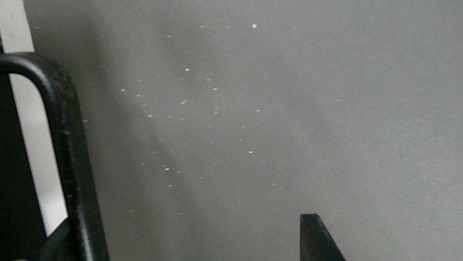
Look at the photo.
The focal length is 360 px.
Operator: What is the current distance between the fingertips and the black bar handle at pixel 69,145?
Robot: around 7.4 cm
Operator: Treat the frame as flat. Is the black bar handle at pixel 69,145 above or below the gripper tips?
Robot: above
